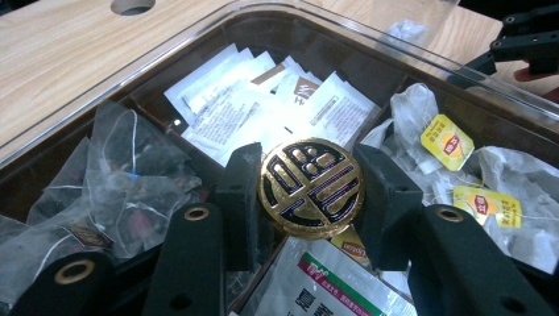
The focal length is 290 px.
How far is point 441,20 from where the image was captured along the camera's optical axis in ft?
0.784

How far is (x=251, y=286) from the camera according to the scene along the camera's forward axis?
120 millimetres

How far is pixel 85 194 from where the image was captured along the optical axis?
14.4 centimetres

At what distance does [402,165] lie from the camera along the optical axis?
183 millimetres

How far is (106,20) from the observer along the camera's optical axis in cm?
31.2

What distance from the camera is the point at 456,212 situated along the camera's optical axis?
0.069 metres

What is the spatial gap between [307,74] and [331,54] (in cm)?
2.7

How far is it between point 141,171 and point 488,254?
0.153 metres

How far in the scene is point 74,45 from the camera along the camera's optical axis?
0.287 m

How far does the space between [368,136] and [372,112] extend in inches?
2.03

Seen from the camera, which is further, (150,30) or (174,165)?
(150,30)

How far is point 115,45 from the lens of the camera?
0.946 ft

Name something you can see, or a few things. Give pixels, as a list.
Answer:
- round gold disc (310,184)

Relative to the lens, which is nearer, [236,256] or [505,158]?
[236,256]

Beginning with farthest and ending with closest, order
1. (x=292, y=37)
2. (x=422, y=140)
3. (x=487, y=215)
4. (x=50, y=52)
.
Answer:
1. (x=50, y=52)
2. (x=292, y=37)
3. (x=422, y=140)
4. (x=487, y=215)

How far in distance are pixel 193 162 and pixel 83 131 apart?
2.39 inches

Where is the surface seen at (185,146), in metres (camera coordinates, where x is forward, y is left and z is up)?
(0.163, 0.054, 0.007)

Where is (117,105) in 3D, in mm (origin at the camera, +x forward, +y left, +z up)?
(165, 93, 30)
